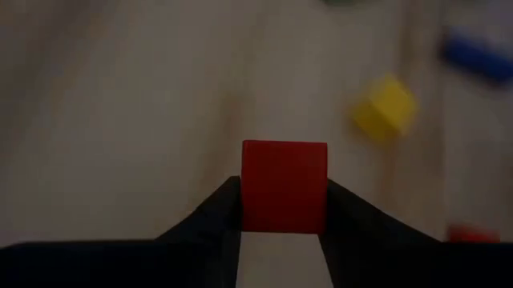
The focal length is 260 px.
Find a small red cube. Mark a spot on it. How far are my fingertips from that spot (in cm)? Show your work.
Where the fingertips would meet: pixel (282, 191), depth ≈ 11.0 cm
Small red cube: pixel (284, 186), depth ≈ 8.6 cm
Forward = object depth - fingertip depth = 8.6 - 11.0 = -2.4 cm
Right of the fingertips ≈ -0.1 cm
Down from the fingertips ≈ -0.6 cm
Straight-line distance = sqrt(forward^2 + right^2 + down^2) = sqrt((-2.4)^2 + (-0.1)^2 + (-0.6)^2) = 2.5 cm
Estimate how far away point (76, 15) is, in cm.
18.3
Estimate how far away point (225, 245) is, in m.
0.065
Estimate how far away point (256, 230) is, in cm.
8.6
